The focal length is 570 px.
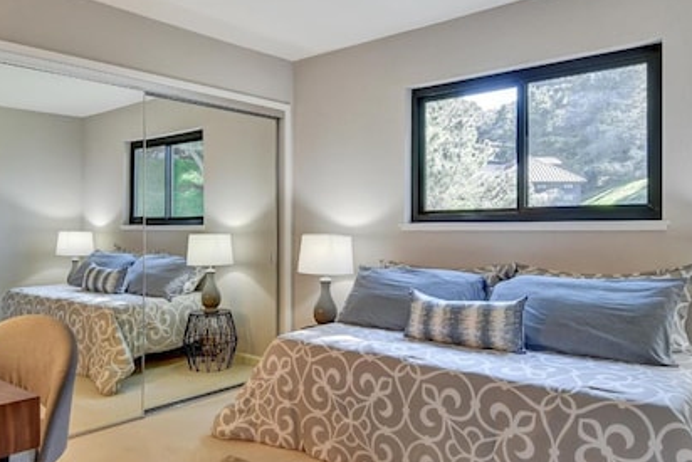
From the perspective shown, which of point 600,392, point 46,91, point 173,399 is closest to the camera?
point 600,392

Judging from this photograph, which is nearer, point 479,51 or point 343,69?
point 479,51

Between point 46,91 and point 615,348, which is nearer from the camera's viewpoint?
point 615,348

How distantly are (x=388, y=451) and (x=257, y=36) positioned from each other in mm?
2816

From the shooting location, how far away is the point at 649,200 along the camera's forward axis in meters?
3.05

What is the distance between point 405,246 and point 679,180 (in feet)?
5.39

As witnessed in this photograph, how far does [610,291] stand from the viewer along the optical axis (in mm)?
2717

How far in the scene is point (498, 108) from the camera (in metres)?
3.63

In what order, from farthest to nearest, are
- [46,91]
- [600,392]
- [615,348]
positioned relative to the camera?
1. [46,91]
2. [615,348]
3. [600,392]

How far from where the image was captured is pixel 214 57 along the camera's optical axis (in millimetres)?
3902

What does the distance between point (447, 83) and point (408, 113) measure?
1.08 ft

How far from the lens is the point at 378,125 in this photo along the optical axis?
13.3ft

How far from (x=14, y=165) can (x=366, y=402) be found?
2.21 meters

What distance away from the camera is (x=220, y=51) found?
12.9 feet

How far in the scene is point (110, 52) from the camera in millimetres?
3322

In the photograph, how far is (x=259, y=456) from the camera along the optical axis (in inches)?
111

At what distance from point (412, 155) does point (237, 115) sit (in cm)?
130

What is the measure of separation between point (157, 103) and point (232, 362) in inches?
75.0

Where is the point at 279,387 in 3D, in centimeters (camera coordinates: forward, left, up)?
(293, 34, -80)

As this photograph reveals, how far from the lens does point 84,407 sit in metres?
3.24

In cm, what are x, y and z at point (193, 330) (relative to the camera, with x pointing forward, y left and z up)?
(393, 105, -68)

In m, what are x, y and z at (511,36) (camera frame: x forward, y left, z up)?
(3.44, -0.98, 1.16)

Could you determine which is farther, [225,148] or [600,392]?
[225,148]
